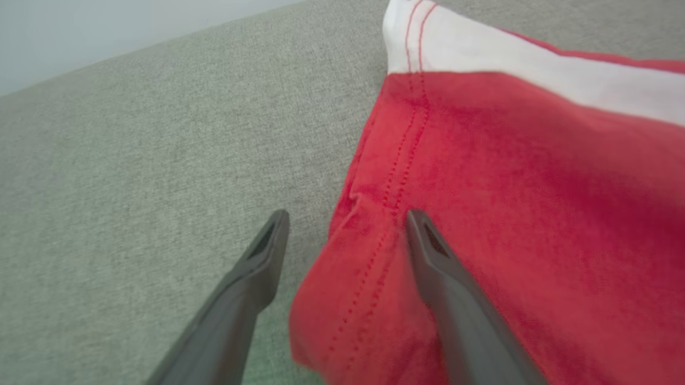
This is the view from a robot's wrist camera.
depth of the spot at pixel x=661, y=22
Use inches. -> 5.8 in.
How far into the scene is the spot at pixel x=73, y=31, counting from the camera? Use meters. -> 0.308 m.
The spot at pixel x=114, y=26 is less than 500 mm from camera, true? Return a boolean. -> True
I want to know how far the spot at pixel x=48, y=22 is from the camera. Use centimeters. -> 29.3 cm.
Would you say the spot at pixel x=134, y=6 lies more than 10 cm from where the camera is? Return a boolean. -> True
